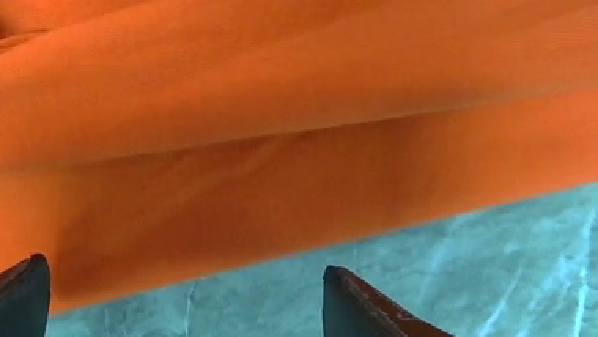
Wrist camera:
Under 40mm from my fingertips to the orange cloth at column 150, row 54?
No.

